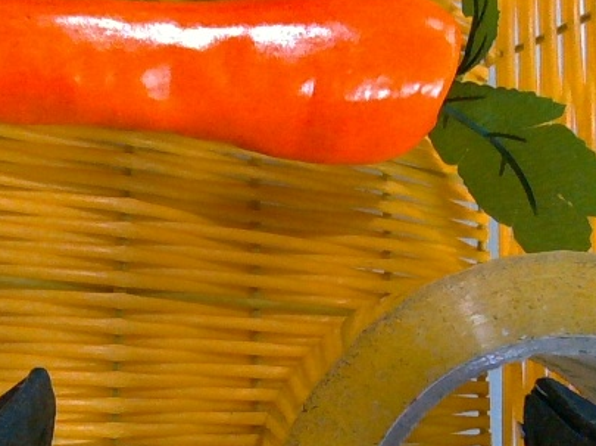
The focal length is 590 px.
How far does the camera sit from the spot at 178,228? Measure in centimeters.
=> Roughly 14.2 centimeters
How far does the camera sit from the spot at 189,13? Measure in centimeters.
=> Roughly 12.3 centimeters
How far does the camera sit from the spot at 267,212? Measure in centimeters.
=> Roughly 15.4 centimeters
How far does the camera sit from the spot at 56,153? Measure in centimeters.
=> Roughly 13.2 centimeters
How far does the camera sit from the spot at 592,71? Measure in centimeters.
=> Roughly 18.1 centimeters
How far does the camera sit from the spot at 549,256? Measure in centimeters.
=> Roughly 10.7 centimeters
